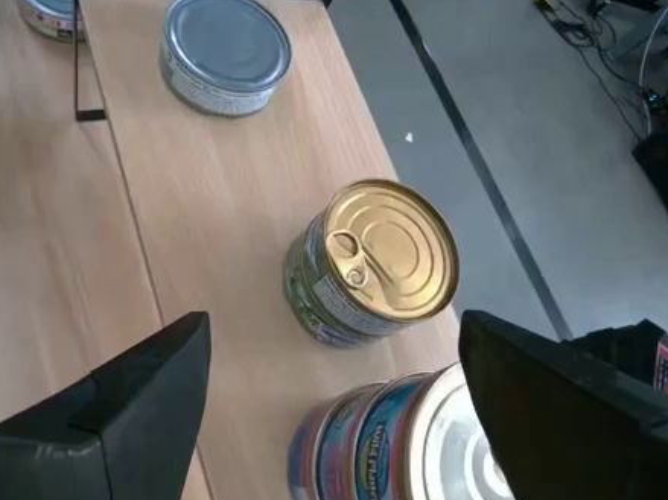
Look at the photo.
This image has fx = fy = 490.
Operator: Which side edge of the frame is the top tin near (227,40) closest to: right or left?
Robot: left
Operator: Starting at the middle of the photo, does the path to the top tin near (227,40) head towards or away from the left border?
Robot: towards
